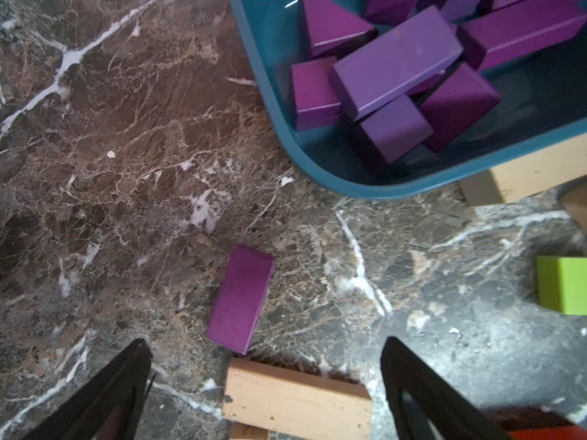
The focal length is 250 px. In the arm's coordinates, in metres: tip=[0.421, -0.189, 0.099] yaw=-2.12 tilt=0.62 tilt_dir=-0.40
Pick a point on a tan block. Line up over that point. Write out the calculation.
Tan block: pixel (296, 399)
Where the gripper would land: (277, 302)
Error right in the image ≈ 0.011 m
Error up in the image ≈ -0.049 m
Image right, in the arm's axes = (cos(yaw), sin(yaw)) = (cos(-2.12), sin(-2.12)) = (-0.522, -0.853)
Image up, in the arm's axes = (-sin(yaw), cos(yaw)) = (0.853, -0.522)
Move = error right × image right + error up × image up = 0.011 × (-0.522, -0.853) + (-0.049) × (0.853, -0.522) = (-0.048, 0.016) m
Goal = tip + move = (0.421, -0.189) + (-0.048, 0.016) = (0.373, -0.173) m
Length of the move = √((-0.048)² + 0.016²) = 0.051 m
Lined up already (within 0.02 m)? 0.051 ≥ 0.02, so no
